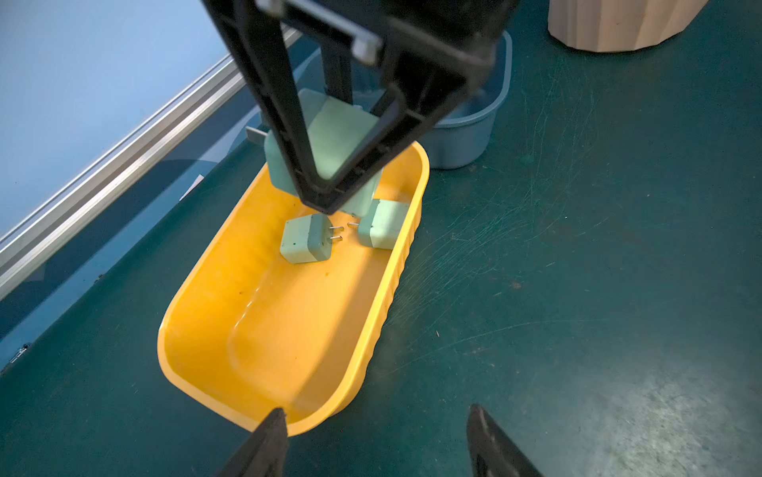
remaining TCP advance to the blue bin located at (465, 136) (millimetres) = 202
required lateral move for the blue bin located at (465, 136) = right
